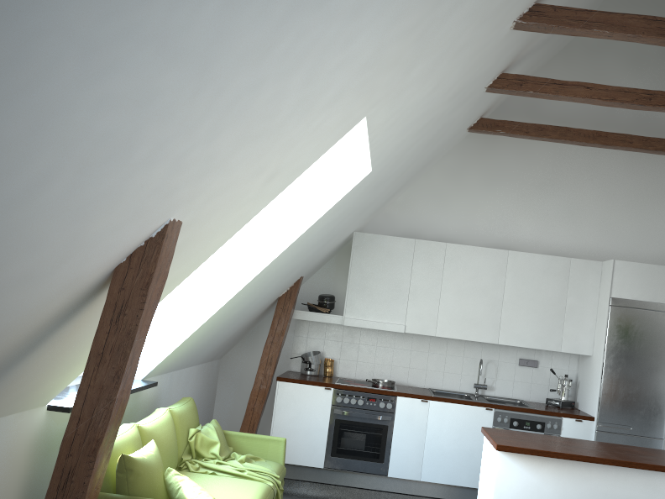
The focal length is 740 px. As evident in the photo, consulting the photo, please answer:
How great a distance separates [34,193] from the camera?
74.5 inches

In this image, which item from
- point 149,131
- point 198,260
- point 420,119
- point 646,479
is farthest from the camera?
point 420,119

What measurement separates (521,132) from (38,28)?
20.6 feet

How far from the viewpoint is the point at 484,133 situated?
732cm

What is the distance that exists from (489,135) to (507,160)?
1.06ft

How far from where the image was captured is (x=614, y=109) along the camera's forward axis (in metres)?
7.57

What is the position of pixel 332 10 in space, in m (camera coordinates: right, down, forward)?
(0.00, -0.74, 2.33)

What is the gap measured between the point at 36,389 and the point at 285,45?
204 centimetres

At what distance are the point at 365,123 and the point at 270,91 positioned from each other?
4.79 ft

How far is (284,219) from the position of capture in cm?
521

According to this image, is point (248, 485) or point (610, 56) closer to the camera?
point (248, 485)

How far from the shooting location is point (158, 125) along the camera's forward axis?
2093 millimetres

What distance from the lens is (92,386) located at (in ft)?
9.12

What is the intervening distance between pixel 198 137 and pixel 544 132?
544 cm

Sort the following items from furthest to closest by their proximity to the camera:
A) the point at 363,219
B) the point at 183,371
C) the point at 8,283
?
the point at 363,219
the point at 183,371
the point at 8,283

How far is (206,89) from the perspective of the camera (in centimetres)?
213

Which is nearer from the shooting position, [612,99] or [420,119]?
[420,119]

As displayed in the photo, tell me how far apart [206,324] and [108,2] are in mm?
3983

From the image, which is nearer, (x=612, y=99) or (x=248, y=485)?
(x=248, y=485)

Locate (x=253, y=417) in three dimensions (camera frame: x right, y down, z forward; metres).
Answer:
(-0.73, 1.56, 6.95)

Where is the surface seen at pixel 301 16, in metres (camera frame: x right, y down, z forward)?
(-0.09, -0.68, 2.20)

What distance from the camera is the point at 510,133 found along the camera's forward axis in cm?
719

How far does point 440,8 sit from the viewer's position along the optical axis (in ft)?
10.5
